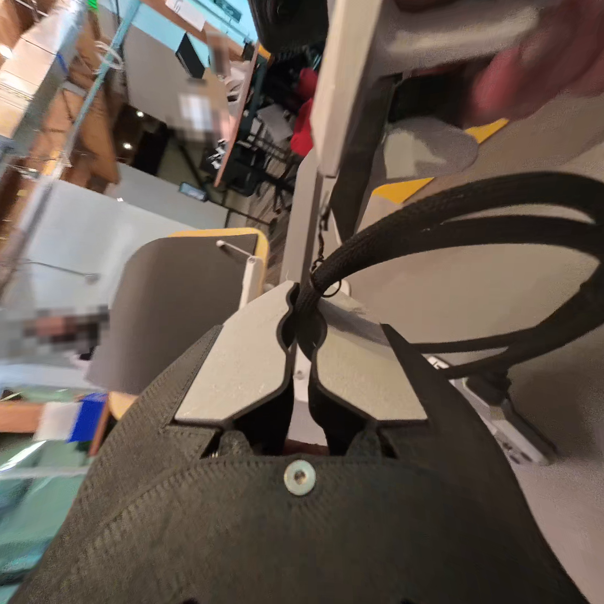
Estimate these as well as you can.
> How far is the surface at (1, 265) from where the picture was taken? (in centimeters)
I'd estimate 321.6 cm.
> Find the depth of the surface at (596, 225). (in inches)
Roughly 2.7 in.
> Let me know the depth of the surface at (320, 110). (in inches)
Roughly 3.3 in.
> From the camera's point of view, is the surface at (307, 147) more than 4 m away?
No
